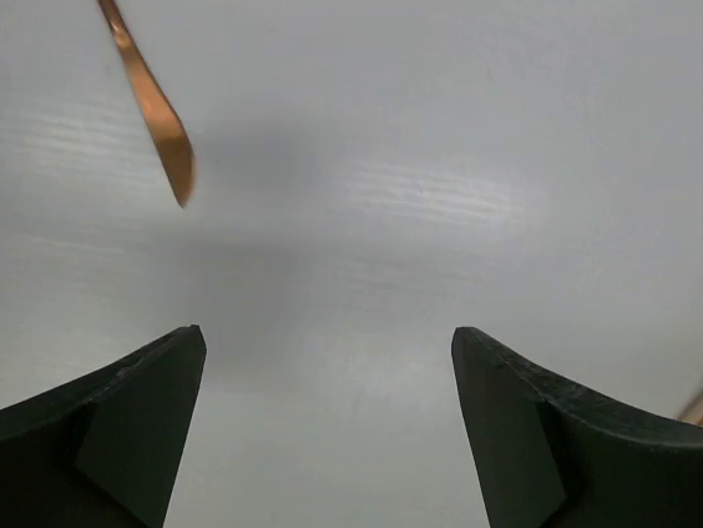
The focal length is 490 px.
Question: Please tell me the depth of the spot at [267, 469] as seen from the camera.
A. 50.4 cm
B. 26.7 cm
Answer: B

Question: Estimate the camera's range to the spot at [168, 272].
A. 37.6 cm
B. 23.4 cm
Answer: B

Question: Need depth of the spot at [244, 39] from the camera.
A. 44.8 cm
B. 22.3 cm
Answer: B

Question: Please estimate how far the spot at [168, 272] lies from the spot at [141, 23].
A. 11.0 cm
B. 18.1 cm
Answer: A

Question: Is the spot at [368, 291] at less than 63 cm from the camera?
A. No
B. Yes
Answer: B

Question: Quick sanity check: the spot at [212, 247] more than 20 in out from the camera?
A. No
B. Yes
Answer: A

